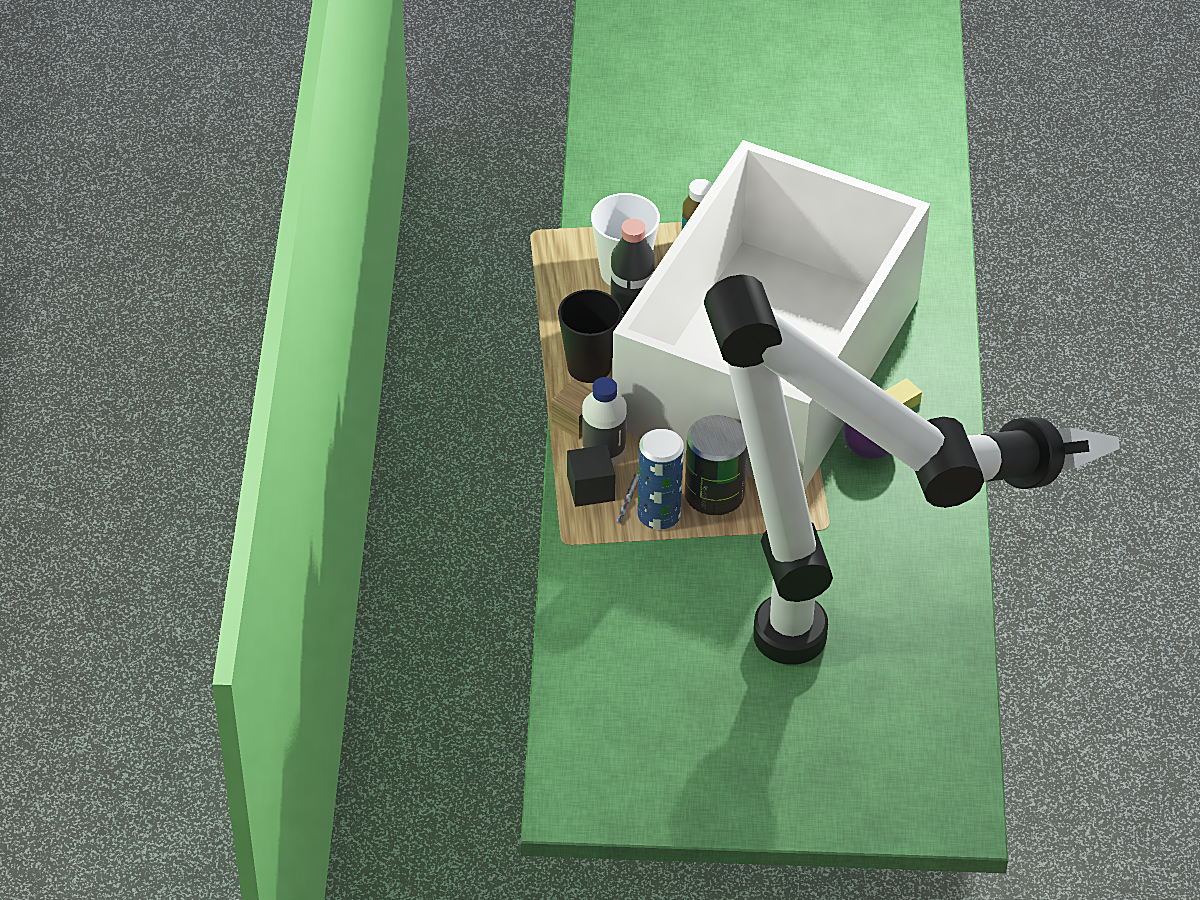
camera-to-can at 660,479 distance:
3.83m
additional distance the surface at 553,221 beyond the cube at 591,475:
1.45m
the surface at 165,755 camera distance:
4.61m
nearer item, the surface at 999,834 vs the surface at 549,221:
the surface at 999,834
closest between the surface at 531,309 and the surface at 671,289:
the surface at 671,289
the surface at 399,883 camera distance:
4.47m
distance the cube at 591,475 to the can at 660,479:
0.11m
